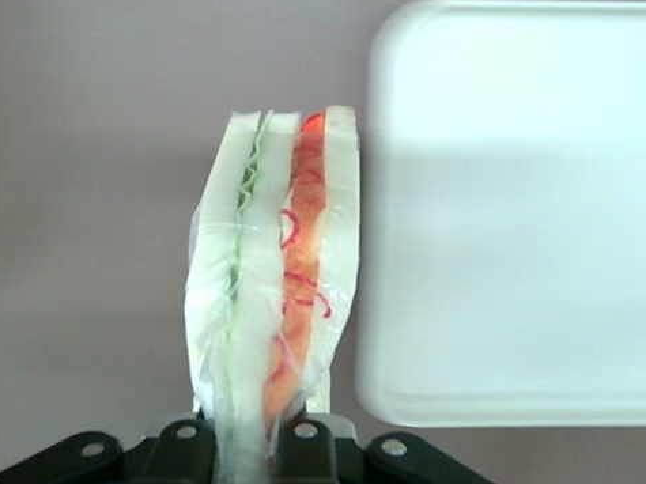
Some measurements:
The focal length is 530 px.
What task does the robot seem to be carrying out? Moving a wrapped sandwich
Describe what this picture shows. A black gripper holds a plastic-wrapped sandwich with green and orange fillings over a grey surface, next to an empty white tray.
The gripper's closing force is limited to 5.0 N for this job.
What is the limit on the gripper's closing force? The closing force is limited to 5.0 N.
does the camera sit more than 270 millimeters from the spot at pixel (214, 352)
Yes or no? No.
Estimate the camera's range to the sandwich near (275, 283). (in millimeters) About 132 millimeters.
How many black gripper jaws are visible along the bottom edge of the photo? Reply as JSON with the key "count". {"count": 2}
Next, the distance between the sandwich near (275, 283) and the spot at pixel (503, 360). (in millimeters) About 267 millimeters.
